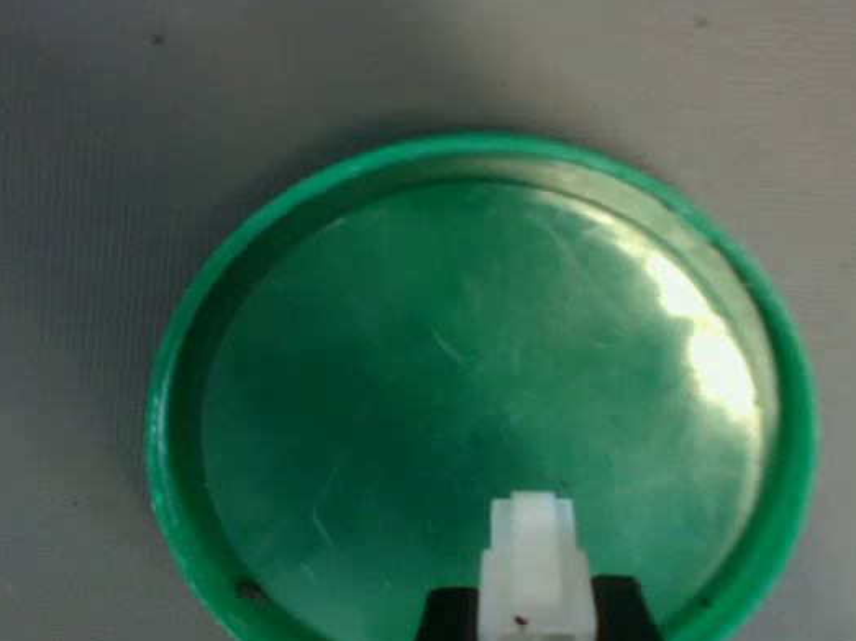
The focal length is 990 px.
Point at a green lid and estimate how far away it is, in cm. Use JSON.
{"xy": [456, 322], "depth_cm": 12.6}
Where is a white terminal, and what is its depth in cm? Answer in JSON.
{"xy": [537, 625], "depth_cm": 9.8}
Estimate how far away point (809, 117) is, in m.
0.123
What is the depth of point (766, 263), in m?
0.129
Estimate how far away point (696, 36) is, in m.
0.118
